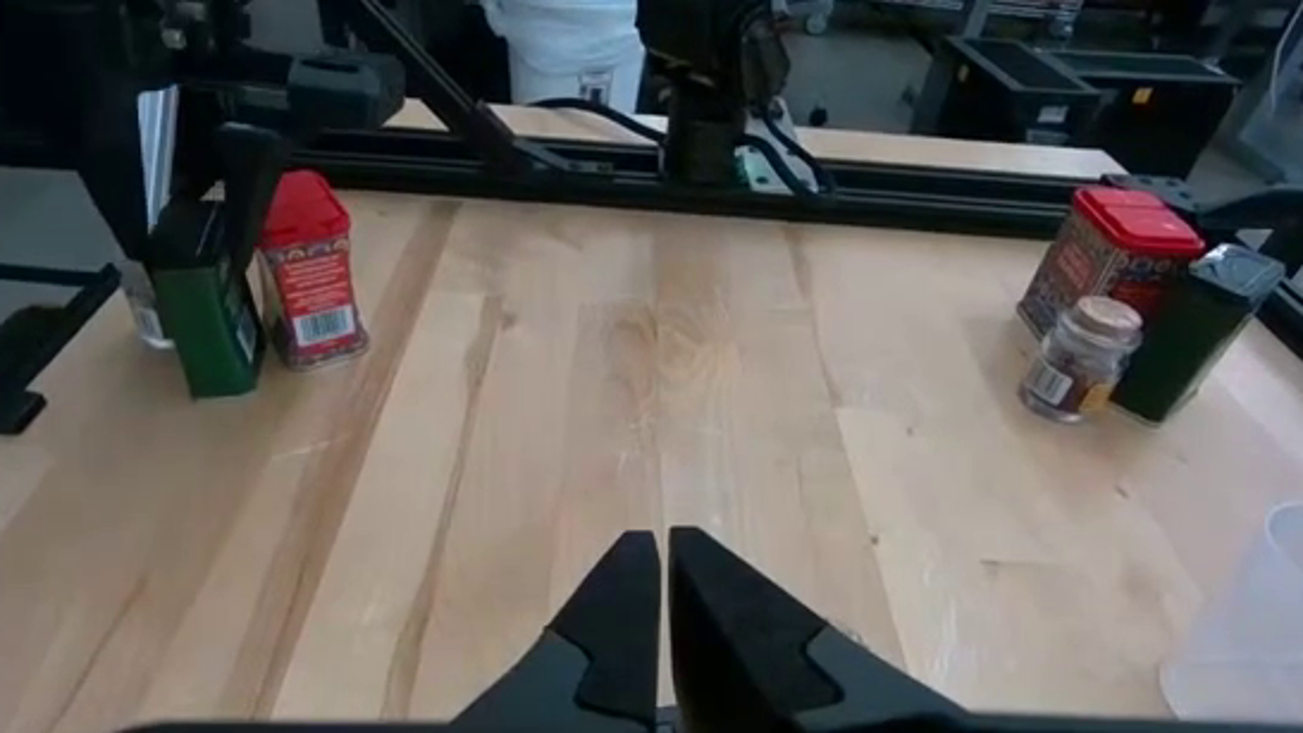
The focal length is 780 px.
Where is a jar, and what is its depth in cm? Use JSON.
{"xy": [1079, 366], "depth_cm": 39.7}
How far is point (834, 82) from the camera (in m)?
3.44
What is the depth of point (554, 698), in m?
0.06
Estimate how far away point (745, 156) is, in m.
0.57
